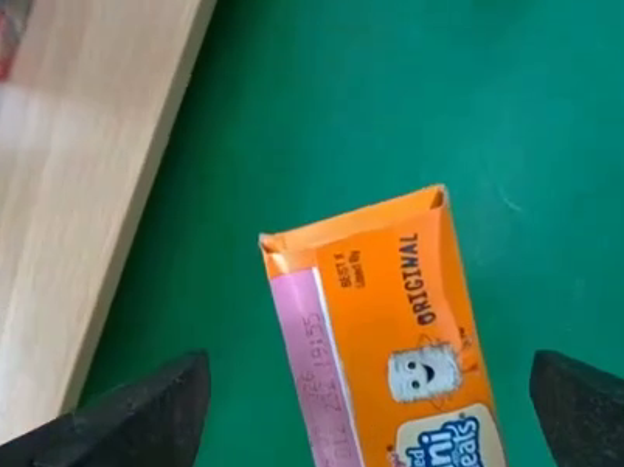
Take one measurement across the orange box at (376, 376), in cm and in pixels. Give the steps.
Physical span ≈ 3.9 cm
Endpoints: (299, 395), (480, 352)
Span in the image = √((480 - 299)² + (395 - 352)²) = 186 px
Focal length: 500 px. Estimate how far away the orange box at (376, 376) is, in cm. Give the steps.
Depth = focal length · physical span / span in the image = 500 · 3.9 / 186 = 10.5 cm
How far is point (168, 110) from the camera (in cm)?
18.8
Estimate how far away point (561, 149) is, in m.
0.21
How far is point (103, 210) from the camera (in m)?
0.19
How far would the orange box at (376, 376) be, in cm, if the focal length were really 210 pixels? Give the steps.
Depth = focal length · physical span / span in the image = 210 · 3.9 / 186 = 4.4 cm
